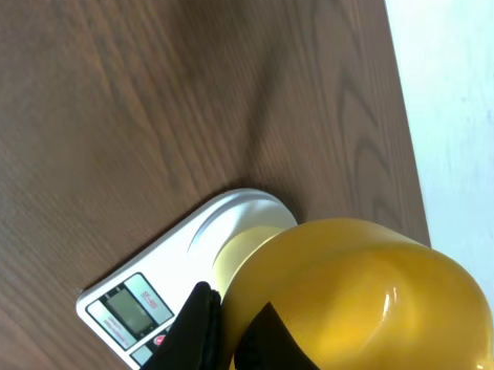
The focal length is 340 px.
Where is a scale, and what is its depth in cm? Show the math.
Location: (130, 306)
Edge pixels: (102, 338), (269, 194)
Size in the image = √((269 - 102)² + (338 - 194)²) = 221 px
Real size ≈ 20.8 cm
Depth = focal length · real size / size in the image = 340 · 20.8 / 221 = 32.0 cm
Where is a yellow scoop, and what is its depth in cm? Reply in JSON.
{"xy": [379, 303], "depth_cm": 10.6}
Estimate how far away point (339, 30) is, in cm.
38.4
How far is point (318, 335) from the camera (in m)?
0.106
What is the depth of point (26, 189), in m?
0.255
